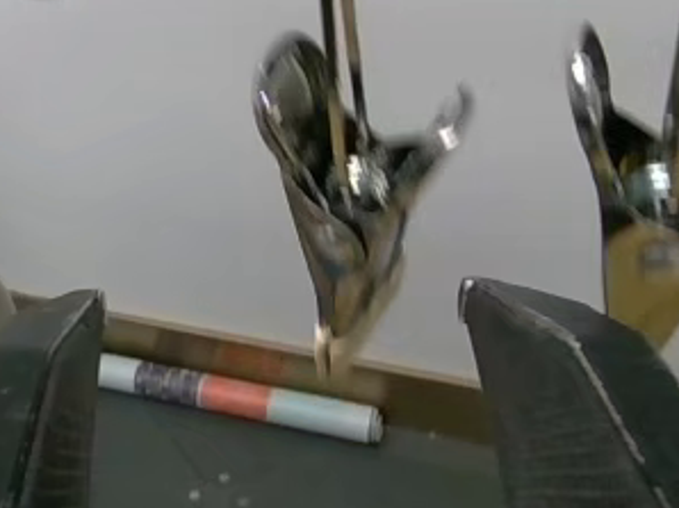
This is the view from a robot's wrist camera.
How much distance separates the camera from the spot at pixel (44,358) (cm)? 7.7 cm
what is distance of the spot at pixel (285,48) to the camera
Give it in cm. 13.5 cm
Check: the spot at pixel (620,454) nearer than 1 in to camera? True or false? false
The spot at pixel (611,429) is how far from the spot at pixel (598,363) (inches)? 0.3 in
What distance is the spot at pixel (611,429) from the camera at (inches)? 2.9 in
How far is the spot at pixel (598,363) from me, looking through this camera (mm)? 80 mm
